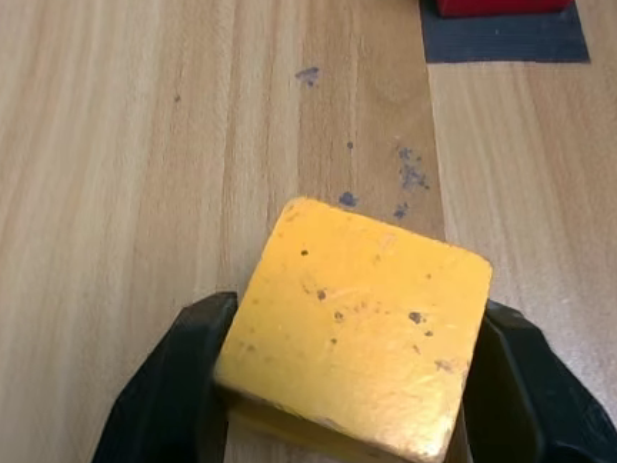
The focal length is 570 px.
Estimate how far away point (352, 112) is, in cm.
15.9
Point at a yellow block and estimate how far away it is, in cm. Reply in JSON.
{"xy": [346, 352], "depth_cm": 8.9}
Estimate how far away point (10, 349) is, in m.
0.132
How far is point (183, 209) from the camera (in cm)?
14.7
